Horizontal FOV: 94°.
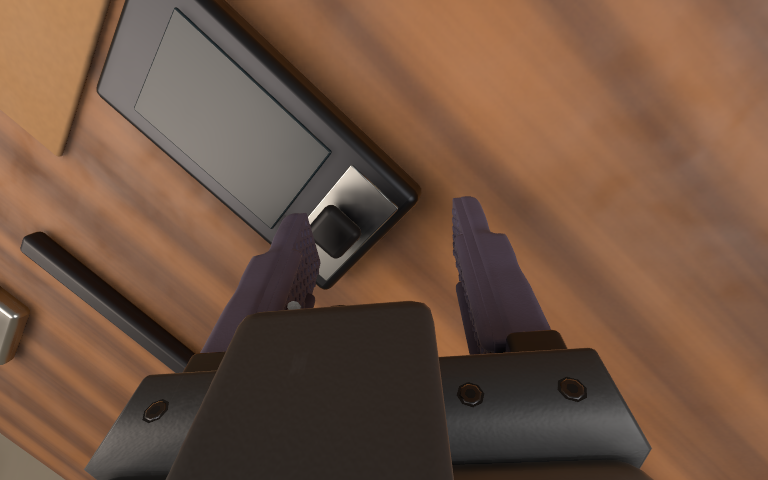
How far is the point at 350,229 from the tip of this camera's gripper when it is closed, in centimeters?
1.8

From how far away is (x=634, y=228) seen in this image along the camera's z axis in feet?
0.546

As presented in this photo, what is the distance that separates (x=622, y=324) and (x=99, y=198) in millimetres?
326

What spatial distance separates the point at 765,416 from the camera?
189 mm

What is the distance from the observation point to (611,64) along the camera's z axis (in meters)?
0.143

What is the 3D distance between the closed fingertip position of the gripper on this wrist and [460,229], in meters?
0.040

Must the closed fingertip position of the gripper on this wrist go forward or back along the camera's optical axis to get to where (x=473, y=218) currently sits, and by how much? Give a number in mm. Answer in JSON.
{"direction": "back", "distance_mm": 27}

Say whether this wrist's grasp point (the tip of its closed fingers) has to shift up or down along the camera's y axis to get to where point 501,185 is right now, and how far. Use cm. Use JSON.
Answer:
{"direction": "up", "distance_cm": 2.3}

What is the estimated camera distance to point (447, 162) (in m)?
0.174

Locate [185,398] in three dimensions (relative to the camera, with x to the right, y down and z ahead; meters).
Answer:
(-0.040, 0.032, 0.072)

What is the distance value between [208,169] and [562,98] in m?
0.170

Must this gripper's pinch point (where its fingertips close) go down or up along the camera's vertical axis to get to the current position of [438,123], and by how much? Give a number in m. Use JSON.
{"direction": "up", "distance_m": 0.051}

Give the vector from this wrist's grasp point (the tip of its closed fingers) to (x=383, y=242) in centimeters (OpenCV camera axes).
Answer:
(0.0, 0.5, 4.2)

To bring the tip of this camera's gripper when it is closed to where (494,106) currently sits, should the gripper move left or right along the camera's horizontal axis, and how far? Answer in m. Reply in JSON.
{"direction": "right", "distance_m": 0.050}

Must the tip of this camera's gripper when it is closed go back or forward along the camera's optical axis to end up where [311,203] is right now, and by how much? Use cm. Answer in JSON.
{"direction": "forward", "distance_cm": 2.0}

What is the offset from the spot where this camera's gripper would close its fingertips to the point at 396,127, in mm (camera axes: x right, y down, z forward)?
(7, -51, 15)

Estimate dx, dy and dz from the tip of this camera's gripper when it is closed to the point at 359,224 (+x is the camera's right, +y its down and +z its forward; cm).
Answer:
(-1.1, -0.4, 1.7)

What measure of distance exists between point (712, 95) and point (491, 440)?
16.4 cm

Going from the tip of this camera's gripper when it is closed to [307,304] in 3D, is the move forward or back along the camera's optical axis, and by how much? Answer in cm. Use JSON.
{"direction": "back", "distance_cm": 2.0}

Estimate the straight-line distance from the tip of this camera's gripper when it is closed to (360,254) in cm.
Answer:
3.1
